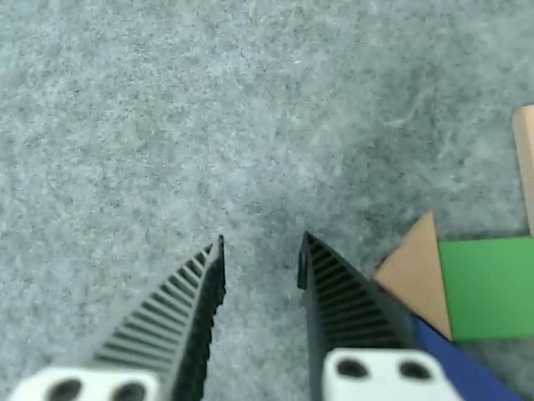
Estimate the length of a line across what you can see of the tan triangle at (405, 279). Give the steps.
Actual span ~ 2.3 cm
Endpoints: (380, 284), (442, 274)
Span in pixels = sqrt((442 - 380)**2 + (284 - 274)**2) = 63 px
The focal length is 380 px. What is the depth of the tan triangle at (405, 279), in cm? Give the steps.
Distance from the camera = focal length * actual span / span in pixels = 380 * 2.3 / 63 = 13.9 cm
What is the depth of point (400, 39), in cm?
17.2
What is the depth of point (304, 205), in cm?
16.1
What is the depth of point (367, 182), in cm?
16.0
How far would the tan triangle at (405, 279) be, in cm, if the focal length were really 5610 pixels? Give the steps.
Distance from the camera = focal length * actual span / span in pixels = 5610 * 2.3 / 63 = 204.8 cm
